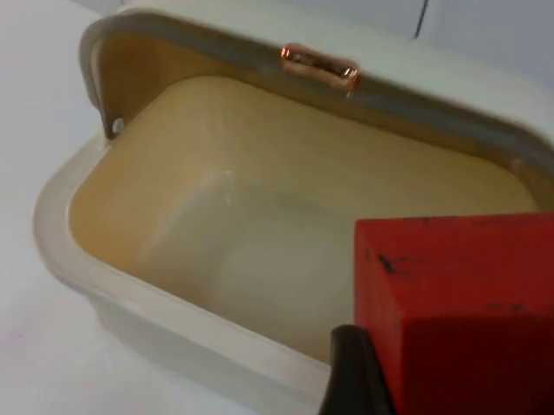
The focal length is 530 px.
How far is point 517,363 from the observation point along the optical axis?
8.0 centimetres

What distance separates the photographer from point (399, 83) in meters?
0.290

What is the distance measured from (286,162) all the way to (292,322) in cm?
16.0

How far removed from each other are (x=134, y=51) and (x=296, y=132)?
0.553ft

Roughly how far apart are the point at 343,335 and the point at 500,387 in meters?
0.034

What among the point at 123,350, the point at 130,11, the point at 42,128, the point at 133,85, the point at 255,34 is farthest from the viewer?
the point at 42,128

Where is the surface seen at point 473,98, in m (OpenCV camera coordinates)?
(0.108, -0.060, 0.297)

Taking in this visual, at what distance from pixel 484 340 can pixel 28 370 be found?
44.1 centimetres

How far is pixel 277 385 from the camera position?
0.989ft

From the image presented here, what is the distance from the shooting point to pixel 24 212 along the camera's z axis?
1.783 ft

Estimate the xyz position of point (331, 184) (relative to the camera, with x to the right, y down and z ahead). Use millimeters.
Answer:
(54, -23, 525)

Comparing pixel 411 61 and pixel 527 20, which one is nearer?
pixel 411 61

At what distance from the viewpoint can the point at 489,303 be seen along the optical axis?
8.0 cm

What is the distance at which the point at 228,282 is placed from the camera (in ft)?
1.607

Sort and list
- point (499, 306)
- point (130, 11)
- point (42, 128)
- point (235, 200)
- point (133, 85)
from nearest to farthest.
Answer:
point (499, 306)
point (130, 11)
point (133, 85)
point (235, 200)
point (42, 128)

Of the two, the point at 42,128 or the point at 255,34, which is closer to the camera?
the point at 255,34

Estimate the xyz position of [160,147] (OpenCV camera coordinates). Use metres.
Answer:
(-0.104, -0.053, 0.475)

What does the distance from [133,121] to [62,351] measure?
0.202 metres

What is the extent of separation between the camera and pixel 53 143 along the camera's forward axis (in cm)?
61.2

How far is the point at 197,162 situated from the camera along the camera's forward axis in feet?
1.769

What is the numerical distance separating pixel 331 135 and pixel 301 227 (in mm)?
103

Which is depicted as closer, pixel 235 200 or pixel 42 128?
pixel 235 200

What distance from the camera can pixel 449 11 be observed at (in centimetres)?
48.7
